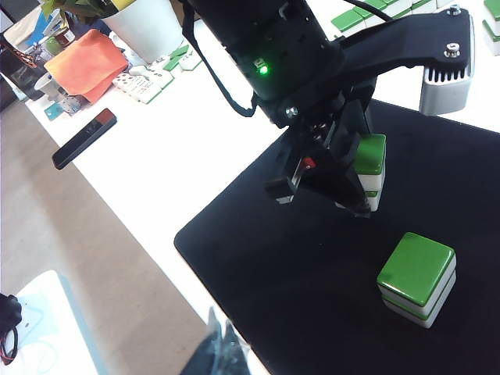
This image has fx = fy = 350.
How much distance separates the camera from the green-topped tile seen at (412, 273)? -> approximately 0.230 m
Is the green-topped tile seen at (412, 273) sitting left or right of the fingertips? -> right
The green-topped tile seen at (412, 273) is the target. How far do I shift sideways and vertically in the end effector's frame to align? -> right: 0.108 m, down: 0.086 m
